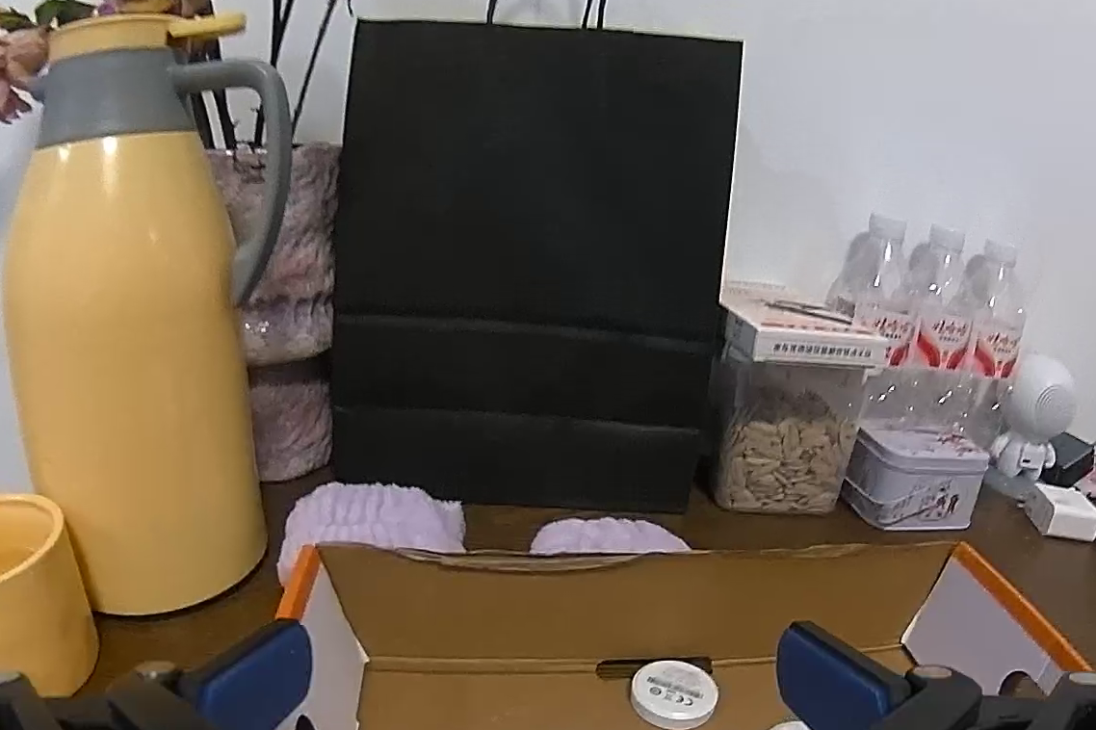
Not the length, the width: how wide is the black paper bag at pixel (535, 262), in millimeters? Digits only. 248
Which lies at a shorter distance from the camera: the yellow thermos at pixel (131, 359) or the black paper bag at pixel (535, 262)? yellow thermos
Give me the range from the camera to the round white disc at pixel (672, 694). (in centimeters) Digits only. 31.0
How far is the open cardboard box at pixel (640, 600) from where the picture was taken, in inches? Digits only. 12.7
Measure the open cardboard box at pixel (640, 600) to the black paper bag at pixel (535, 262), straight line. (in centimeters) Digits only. 22.7
